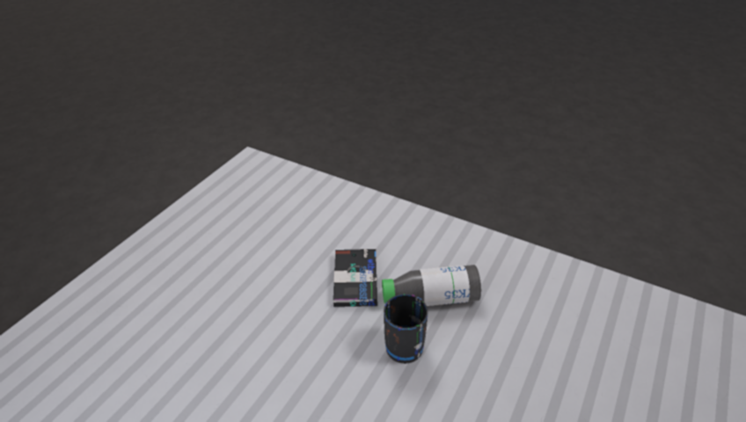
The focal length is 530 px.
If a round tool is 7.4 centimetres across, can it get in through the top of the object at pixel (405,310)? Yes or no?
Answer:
No.
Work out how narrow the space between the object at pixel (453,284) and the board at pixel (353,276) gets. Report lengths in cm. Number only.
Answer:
0.6
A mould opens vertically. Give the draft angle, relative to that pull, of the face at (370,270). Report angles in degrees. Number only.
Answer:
90
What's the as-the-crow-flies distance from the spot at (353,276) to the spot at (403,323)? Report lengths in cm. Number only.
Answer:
10.4
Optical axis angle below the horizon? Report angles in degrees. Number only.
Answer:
41
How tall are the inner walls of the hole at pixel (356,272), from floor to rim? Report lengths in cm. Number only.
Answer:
0.4
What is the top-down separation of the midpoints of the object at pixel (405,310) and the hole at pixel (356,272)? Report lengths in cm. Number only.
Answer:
12.4
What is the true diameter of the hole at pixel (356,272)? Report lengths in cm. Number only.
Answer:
2.5
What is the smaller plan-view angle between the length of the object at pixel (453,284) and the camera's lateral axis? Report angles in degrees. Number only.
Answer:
6
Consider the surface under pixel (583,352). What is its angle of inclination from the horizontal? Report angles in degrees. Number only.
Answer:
0
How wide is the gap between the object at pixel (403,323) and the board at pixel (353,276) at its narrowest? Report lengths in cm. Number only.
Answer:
4.7
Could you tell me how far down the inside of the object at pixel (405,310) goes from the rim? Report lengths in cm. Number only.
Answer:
6.5
